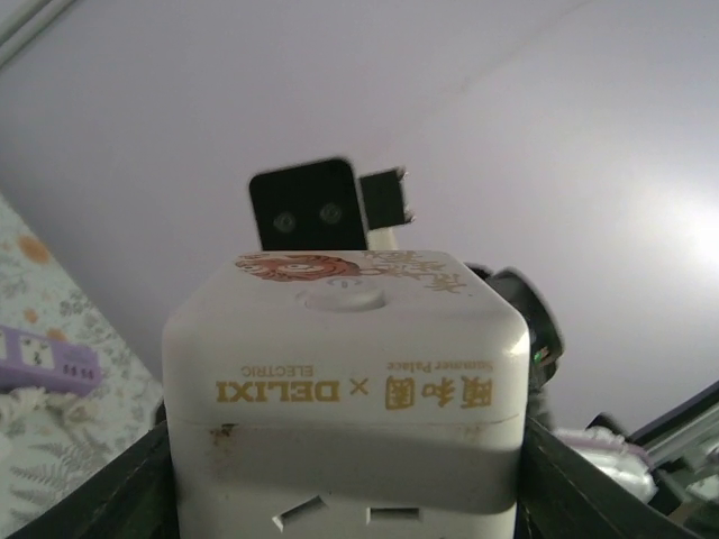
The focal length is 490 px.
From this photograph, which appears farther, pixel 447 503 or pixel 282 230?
pixel 282 230

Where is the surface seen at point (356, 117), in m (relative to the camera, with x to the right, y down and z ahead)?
(-0.005, -0.210, 0.669)

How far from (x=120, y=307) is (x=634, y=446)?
65.4cm

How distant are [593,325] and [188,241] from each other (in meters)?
0.597

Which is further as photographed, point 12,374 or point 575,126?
point 575,126

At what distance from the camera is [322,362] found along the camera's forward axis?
68mm

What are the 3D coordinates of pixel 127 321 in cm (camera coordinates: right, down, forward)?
(-34.5, 7.7, 70.3)

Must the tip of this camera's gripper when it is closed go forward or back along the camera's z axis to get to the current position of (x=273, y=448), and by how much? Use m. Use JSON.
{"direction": "back", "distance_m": 0.024}

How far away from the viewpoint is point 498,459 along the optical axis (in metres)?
0.074

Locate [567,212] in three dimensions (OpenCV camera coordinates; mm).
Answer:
(290, -79, 692)

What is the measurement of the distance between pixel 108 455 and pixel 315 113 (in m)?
0.489

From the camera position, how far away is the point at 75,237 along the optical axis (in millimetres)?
683

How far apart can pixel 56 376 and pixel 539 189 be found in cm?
63.2

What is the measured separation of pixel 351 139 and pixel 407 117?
3.25 inches

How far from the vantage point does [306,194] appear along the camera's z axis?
7.26 inches

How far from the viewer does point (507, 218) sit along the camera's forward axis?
69.4cm

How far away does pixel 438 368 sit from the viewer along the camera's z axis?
70 mm

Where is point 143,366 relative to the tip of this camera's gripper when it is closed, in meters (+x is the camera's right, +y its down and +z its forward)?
(-0.296, 0.100, 0.560)

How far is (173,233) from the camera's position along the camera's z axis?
687 mm

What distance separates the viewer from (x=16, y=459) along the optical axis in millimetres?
407

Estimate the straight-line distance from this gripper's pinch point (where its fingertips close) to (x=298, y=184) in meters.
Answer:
0.113

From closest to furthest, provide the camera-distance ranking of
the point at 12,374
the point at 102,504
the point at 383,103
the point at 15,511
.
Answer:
the point at 102,504
the point at 15,511
the point at 12,374
the point at 383,103

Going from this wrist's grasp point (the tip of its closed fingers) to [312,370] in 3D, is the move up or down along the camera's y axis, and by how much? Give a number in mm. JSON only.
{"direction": "up", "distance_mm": 20}

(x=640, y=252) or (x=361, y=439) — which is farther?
(x=640, y=252)

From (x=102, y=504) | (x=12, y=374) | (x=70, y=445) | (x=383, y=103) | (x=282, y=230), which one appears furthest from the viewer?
(x=383, y=103)

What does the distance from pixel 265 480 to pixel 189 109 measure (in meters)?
0.679

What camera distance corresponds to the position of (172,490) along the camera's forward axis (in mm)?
79
